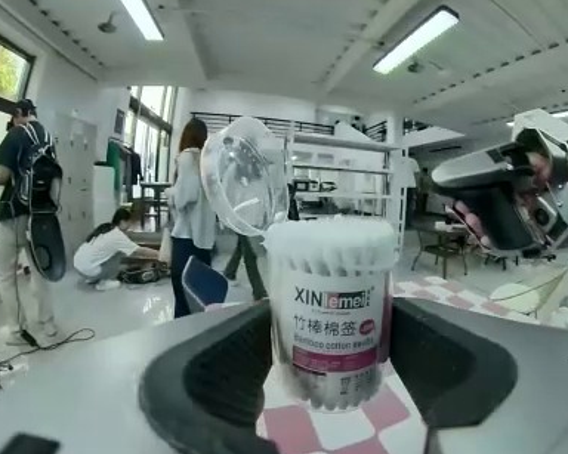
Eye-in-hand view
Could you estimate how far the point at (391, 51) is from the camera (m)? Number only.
1.65
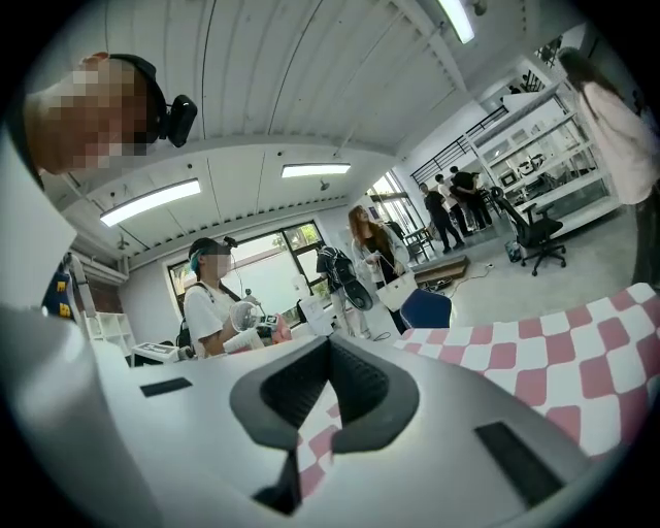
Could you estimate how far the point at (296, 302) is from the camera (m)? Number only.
3.40
